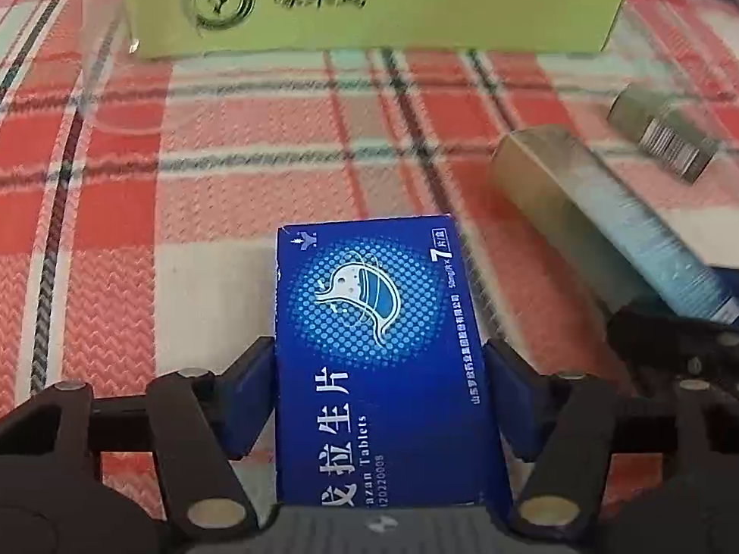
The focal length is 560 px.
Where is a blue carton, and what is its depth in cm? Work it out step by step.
Pixel: (382, 415)
Endpoints: (278, 366), (483, 365)
Size in pixels = sqrt((483 - 278)**2 + (366 - 365)**2) = 205 px
Physical size ~ 5.0 cm
Distance = focal length * physical size / size in pixels = 560 * 5.0 / 205 = 13.7 cm
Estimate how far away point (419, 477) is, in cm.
11.7
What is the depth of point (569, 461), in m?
0.07
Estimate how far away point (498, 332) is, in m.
0.19
